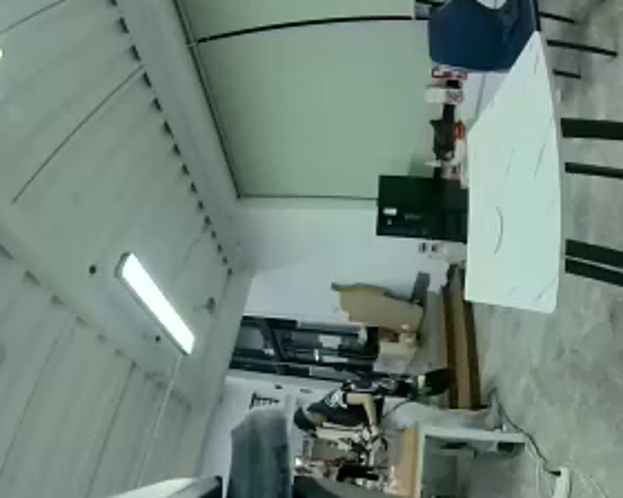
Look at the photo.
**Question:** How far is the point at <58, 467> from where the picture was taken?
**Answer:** 60.8 inches.

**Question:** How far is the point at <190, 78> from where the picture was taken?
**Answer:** 113.3 inches.

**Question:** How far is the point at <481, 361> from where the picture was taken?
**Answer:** 118.8 inches.

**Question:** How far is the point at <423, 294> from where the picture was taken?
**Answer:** 184.4 inches.

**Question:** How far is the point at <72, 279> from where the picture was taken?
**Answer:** 67.7 inches.

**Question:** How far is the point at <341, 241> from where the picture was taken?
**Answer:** 167.4 inches.

